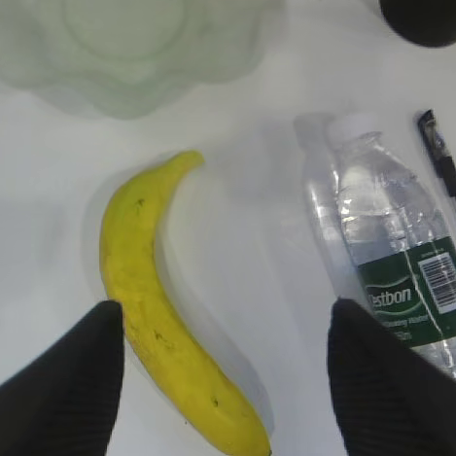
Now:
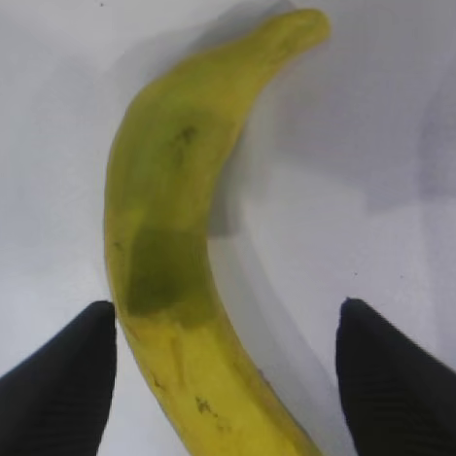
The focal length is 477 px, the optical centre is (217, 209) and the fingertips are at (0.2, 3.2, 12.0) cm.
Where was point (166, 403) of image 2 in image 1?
[138, 338]
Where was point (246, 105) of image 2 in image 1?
[167, 190]
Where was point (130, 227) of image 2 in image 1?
[116, 244]
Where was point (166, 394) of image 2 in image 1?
[138, 332]
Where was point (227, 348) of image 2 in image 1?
[168, 306]
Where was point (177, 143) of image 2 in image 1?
[136, 205]
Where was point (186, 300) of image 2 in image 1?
[144, 280]
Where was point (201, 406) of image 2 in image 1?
[157, 336]
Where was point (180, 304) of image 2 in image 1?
[142, 282]
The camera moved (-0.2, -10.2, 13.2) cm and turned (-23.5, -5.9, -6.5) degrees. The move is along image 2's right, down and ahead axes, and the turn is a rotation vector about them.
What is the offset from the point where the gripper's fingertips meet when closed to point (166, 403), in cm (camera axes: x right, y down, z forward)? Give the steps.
In image 1: (138, 338)
Lens distortion: small
With the camera's turn undone = (138, 338) rotated by (23.5, 5.9, 6.5) degrees = (187, 132)
Disparity in y = 132 - 403 = -271 px
Pixels from centre = 132 - 209 = -77 px
Depth = (focal length × move down - pixels from centre × move ahead) / disparity = (477 × (-10.2) - (-77) × 13.2) / (-271) = (-4865.4 - (-1016.4)) / (-271) = -3849 / (-271) = 14.2 cm
Right of the camera = (x - centre x) × depth / focal length = (166 - 217) × 14.2 / 477 = -1.5 cm
Down from the camera = (y - centre y) × depth / focal length = (403 - 209) × 14.2 / 477 = 5.8 cm
Offset = (right, down, depth) - fingertips = (-1.5, 5.8, 14.2) - (0.2, 3.2, 12.0) = (-1.7, 2.6, 2.2) cm
Would closing now pinch that exact spot? no
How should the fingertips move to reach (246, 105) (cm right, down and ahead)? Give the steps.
In image 1: (167, 190)
Lens distortion: small
With the camera's turn undone = (167, 190) rotated by (23.5, 5.9, 6.5) degrees = (229, -24)
Disparity in y = -24 - 105 = -129 px
Pixels from centre = -24 - 209 = -233 px
Depth = (focal length × move down - pixels from centre × move ahead) / disparity = (477 × (-10.2) - (-233) × 13.2) / (-129) = (-4865.4 - (-3075.6)) / (-129) = -1789.8 / (-129) = 13.9 cm
Right of the camera = (x - centre x) × depth / focal length = (246 - 217) × 13.9 / 477 = 0.8 cm
Down from the camera = (y - centre y) × depth / focal length = (105 - 209) × 13.9 / 477 = -3.0 cm
Offset = (right, down, depth) - fingertips = (0.8, -3.0, 13.9) - (0.2, 3.2, 12.0) = (0.6, -6.2, 1.9) cm
Would closing now pinch that exact spot? no
